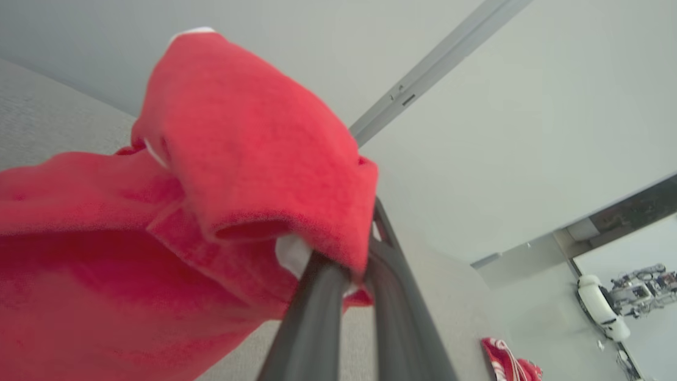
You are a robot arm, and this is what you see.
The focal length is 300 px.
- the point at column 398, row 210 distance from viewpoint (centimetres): 102
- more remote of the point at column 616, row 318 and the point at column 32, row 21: point at column 616, row 318
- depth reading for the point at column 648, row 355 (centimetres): 266
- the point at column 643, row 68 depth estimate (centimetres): 65
